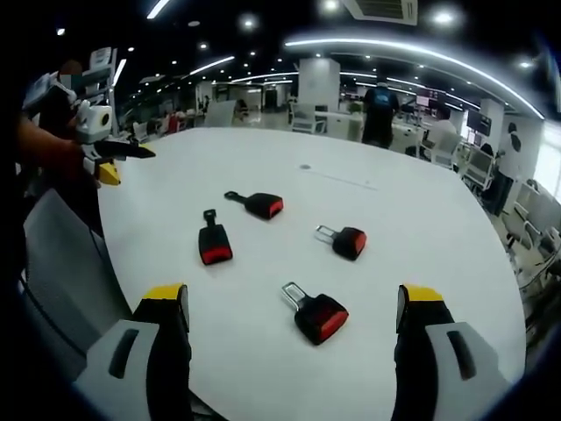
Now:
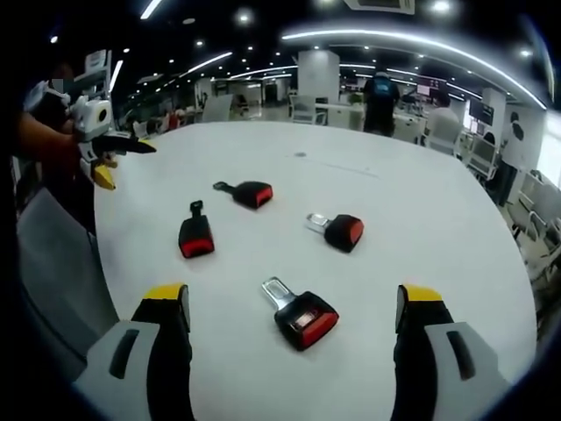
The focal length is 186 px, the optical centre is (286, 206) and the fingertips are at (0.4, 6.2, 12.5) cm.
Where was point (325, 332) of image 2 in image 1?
[337, 329]
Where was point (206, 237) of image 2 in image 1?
[225, 245]
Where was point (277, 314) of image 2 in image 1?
[297, 314]
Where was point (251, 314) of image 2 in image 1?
[272, 314]
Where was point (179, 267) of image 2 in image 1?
[199, 273]
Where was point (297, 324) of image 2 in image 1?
[316, 321]
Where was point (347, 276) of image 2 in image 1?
[353, 281]
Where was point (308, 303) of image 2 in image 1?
[324, 304]
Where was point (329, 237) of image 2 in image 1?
[336, 247]
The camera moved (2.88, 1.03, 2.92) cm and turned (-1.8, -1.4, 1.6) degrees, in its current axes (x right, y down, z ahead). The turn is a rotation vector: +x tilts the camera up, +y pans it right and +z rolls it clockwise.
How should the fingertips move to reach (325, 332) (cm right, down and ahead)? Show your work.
Match in image 1: (337, 329)
Lens distortion: too large to triangulate
Depth ≈ 14.6 cm
Right of the camera ≈ 3.8 cm
Down from the camera ≈ 12.3 cm
Offset = (right, down, depth) − fingertips = (3.8, 12.3, 14.6) − (0.4, 6.2, 12.5) = (3.4, 6.1, 2.1) cm
Would the fingertips close on that exact spot? no
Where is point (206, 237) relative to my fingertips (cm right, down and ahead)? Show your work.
Match in image 1: (225, 245)
Lens distortion: too large to triangulate
Depth ≈ 23.9 cm
Right of the camera ≈ -11.1 cm
Down from the camera ≈ 4.3 cm
Offset = (right, down, depth) − fingertips = (-11.1, 4.3, 23.9) − (0.4, 6.2, 12.5) = (-11.5, -1.9, 11.4) cm
Would the fingertips close on that exact spot? no
